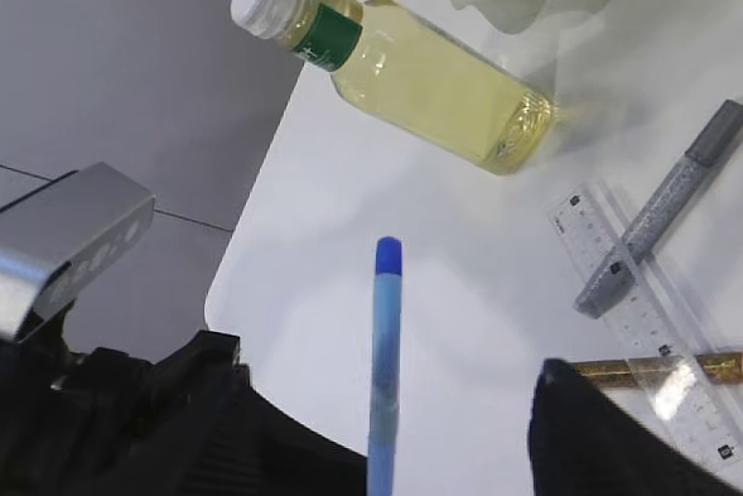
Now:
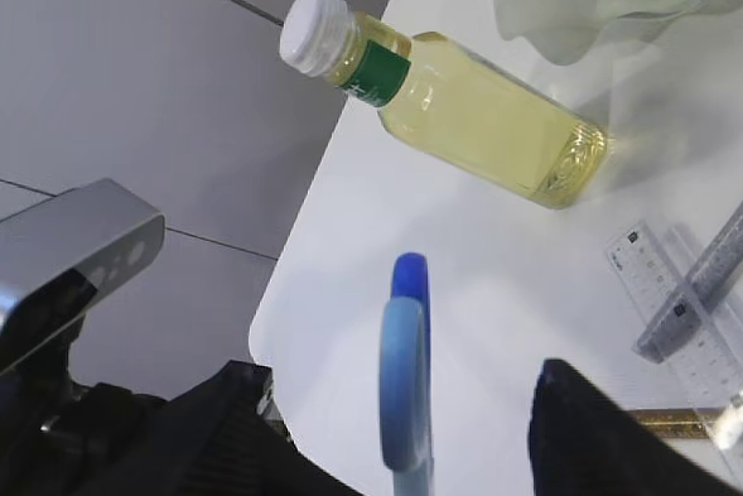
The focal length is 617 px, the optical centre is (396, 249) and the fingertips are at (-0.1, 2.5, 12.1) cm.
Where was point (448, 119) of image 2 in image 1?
[401, 84]
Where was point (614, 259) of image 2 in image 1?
[557, 222]
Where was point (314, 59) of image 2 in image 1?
[266, 22]
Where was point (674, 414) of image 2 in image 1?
[608, 365]
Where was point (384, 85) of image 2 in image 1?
[336, 49]
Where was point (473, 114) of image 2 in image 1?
[424, 80]
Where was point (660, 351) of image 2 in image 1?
[597, 307]
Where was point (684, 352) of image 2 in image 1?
[618, 307]
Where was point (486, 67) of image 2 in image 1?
[436, 33]
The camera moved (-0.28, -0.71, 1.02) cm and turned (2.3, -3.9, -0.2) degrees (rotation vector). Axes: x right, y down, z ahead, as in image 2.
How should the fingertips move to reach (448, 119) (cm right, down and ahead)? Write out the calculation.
Match in image 1: (401, 84)
Lens distortion: small
With the camera's turn undone = (401, 84) rotated by (-2.3, 3.9, 0.2) degrees = (443, 110)
Parallax in y = 110 - 119 = -9 px, too small to triangulate
Depth by eye ≈ 34.5 cm
Right of the camera = (x - centre x) · depth / focal length = (448 - 396) · 34.5 / 617 = 2.9 cm
Down from the camera = (y - centre y) · depth / focal length = (119 - 249) · 34.5 / 617 = -7.3 cm
From the fingertips = (right, down, depth) - fingertips = (2.9, -7.3, 34.5) - (-0.1, 2.5, 12.1) = (3.0, -9.8, 22.4) cm
Between the fingers? no
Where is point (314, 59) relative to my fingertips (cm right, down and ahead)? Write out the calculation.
Match in image 1: (266, 22)
Lens distortion: small
With the camera's turn undone = (266, 22) rotated by (-2.3, 3.9, 0.2) degrees = (312, 52)
Parallax in y = 52 - 59 = -7 px, too small to triangulate
Depth by eye ≈ 30.8 cm
Right of the camera = (x - centre x) · depth / focal length = (314 - 396) · 30.8 / 617 = -4.1 cm
Down from the camera = (y - centre y) · depth / focal length = (59 - 249) · 30.8 / 617 = -9.5 cm
From the fingertips = (right, down, depth) - fingertips = (-4.1, -9.5, 30.8) - (-0.1, 2.5, 12.1) = (-4.0, -12.0, 18.7) cm
Between the fingers? no
